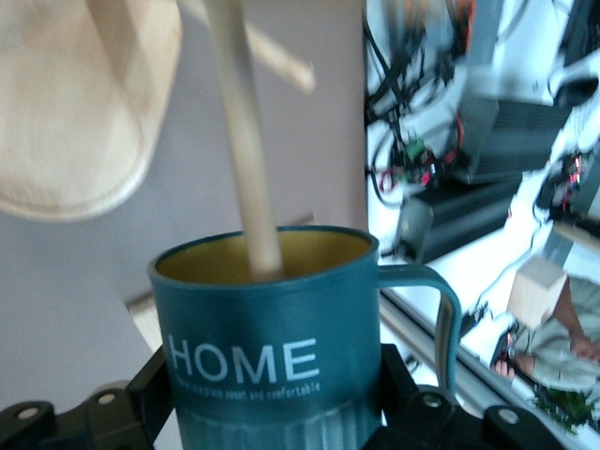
Between the small dark teal cylindrical cup at (272, 328) and the spot at pixel (43, 241), what's the distance?
A: 297 mm B: 152 mm
A: 297 mm
What is the Euclidean distance between the spot at pixel (184, 378) and the spot at pixel (16, 373)?
A: 722 mm B: 351 mm
B: 351 mm
Quick one: the spot at pixel (523, 274) or the small dark teal cylindrical cup at (272, 328), which is farther out from the camera?
A: the small dark teal cylindrical cup at (272, 328) B: the spot at pixel (523, 274)
B: the spot at pixel (523, 274)
Measure the straight-line distance from the spot at pixel (538, 130) to the spot at pixel (446, 246).
A: 126 mm B: 441 mm C: 235 mm
C: 235 mm
Find which of the spot at pixel (16, 373) and the spot at pixel (446, 246) lies farther from the camera.
A: the spot at pixel (446, 246) B: the spot at pixel (16, 373)
A: the spot at pixel (446, 246)
Determine whether the spot at pixel (184, 378) or the spot at pixel (538, 130) is closer to the camera.
A: the spot at pixel (538, 130) B: the spot at pixel (184, 378)
B: the spot at pixel (184, 378)
The spot at pixel (43, 241) is how far from the camera?
A: 304 mm B: 214 mm C: 432 mm D: 613 mm
A: 304 mm
